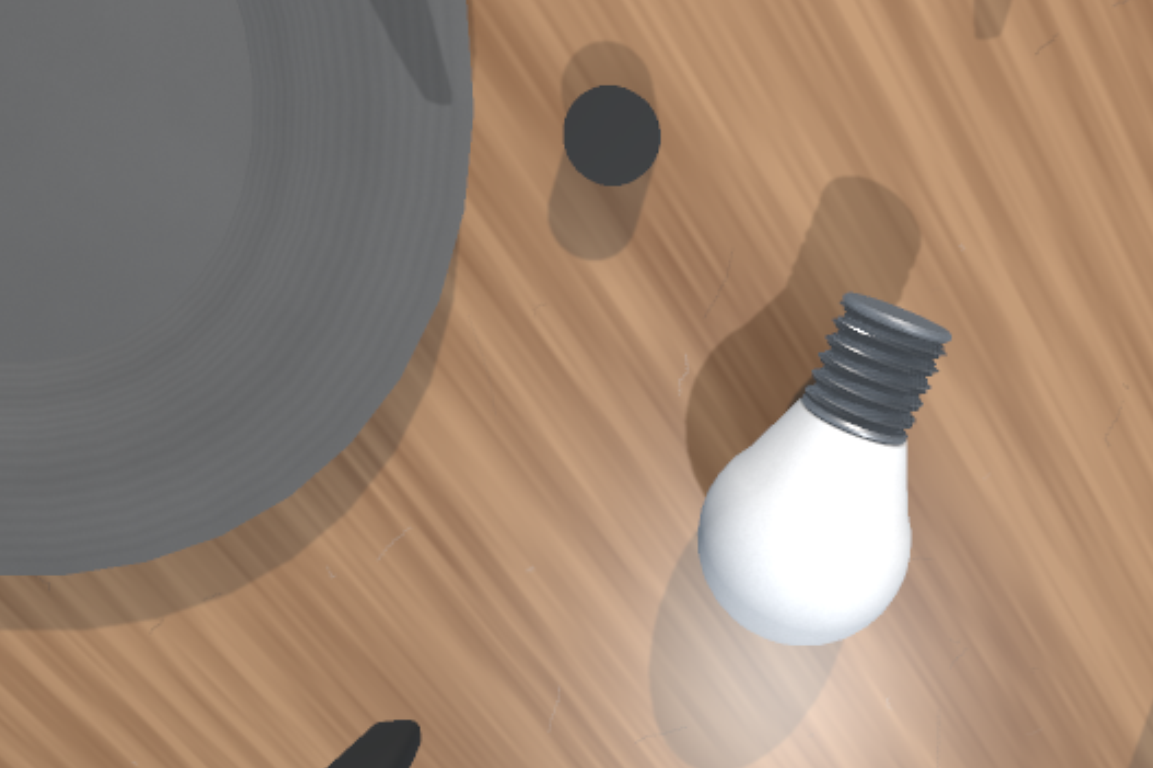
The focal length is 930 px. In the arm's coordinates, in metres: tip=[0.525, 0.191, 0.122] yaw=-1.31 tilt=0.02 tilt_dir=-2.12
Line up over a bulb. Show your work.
Bulb: pixel (825, 486)
Spot straight below the gripper: (781, 488)
Gap right in the image ~ 0.009 m
Gap up in the image ~ 0.001 m
Image right, in the arm's axes = (cos(yaw), sin(yaw)) = (cos(-1.31), sin(-1.31)) = (0.258, -0.966)
Image up, in the arm's axes = (-sin(yaw), cos(yaw)) = (0.966, 0.258)
Move = gap right * image right + gap up * image up = 0.009 * (0.258, -0.966) + 0.001 * (0.966, 0.258) = (0.003, -0.008) m
Goal = tip + move = (0.525, 0.191) + (0.003, -0.008) = (0.528, 0.183) m
Distance to move = sqrt(0.003**2 + (-0.008)**2) = 0.009 m
Already lined up (within 0.02 m)? 0.009 < 0.02, so yes
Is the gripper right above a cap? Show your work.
Cap: pixel (611, 134)
Spot straight below the gripper: (781, 488)
Gap right in the image ~ -0.035 m
Gap up in the image ~ 0.070 m
Image right, in the arm's axes = (cos(yaw), sin(yaw)) = (cos(-1.31), sin(-1.31)) = (0.258, -0.966)
Image up, in the arm's axes = (-sin(yaw), cos(yaw)) = (0.966, 0.258)
Move = gap right * image right + gap up * image up = -0.035 * (0.258, -0.966) + 0.070 * (0.966, 0.258) = (0.059, 0.052) m
Goal = tip + move = (0.525, 0.191) + (0.059, 0.052) = (0.584, 0.243) m
Distance to move = sqrt(0.059**2 + 0.052**2) = 0.079 m
Lined up (within 0.02 m)? 0.079 >= 0.02, so no
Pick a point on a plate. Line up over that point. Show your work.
Plate: pixel (106, 228)
Spot straight below the gripper: (781, 488)
Gap right in the image ~ -0.152 m
Gap up in the image ~ 0.052 m
Image right, in the arm's axes = (cos(yaw), sin(yaw)) = (cos(-1.31), sin(-1.31)) = (0.258, -0.966)
Image up, in the arm's axes = (-sin(yaw), cos(yaw)) = (0.966, 0.258)
Move = gap right * image right + gap up * image up = -0.152 * (0.258, -0.966) + 0.052 * (0.966, 0.258) = (0.011, 0.160) m
Goal = tip + move = (0.525, 0.191) + (0.011, 0.160) = (0.536, 0.351) m
Distance to move = sqrt(0.011**2 + 0.160**2) = 0.160 m
Already lined up (within 0.02 m)? 0.160 >= 0.02, so no
